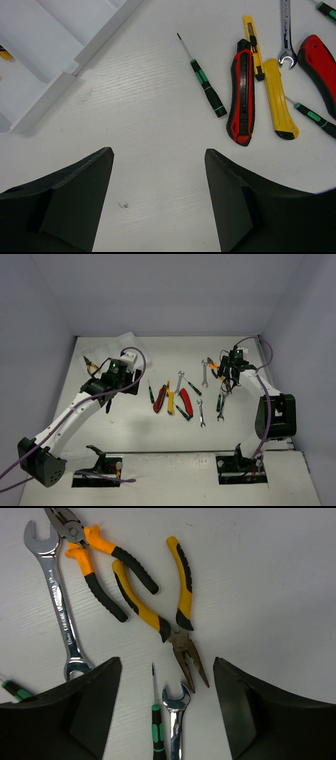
> Is the small wrench located at x=176, y=705 inside 21 centimetres of the manipulator's finger tips? Answer yes or no.
Yes
> how far is the long wrench located at x=60, y=608 away from the gripper tips
Tell me briefly.
About 14.6 centimetres straight-line.
> is the screwdriver located at x=156, y=729 more right than the gripper fingers
Answer yes or no.
No
